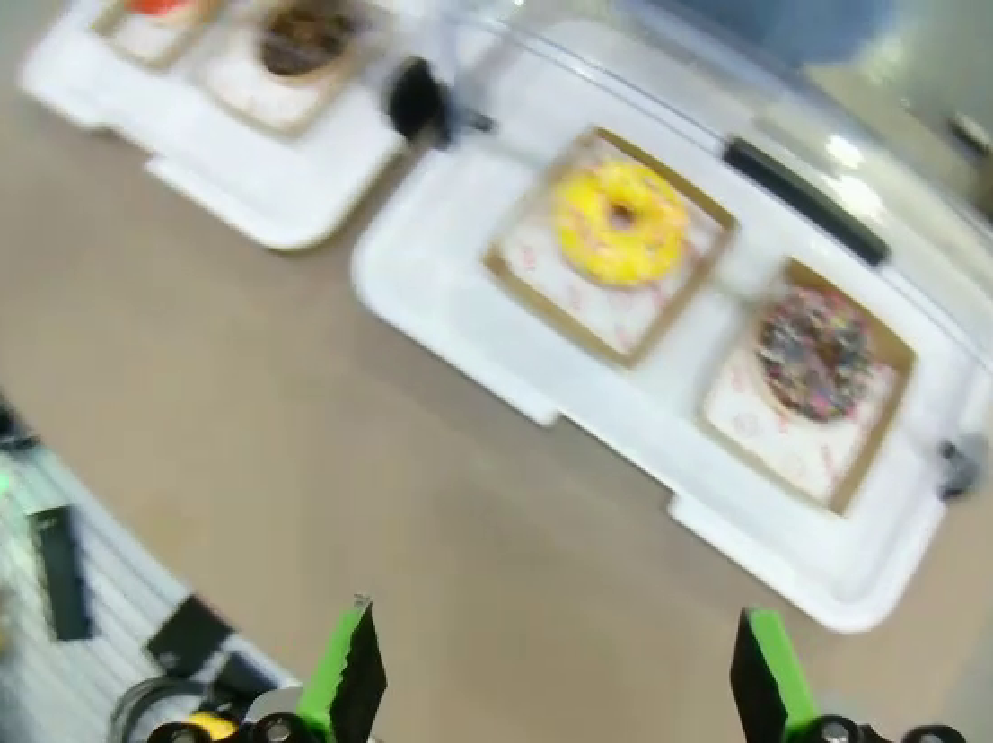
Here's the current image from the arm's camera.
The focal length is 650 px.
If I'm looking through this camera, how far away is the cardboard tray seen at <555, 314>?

448 millimetres

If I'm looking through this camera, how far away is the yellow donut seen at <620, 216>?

434 millimetres

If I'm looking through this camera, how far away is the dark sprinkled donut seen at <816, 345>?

418 millimetres

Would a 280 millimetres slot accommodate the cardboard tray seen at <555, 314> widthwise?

yes

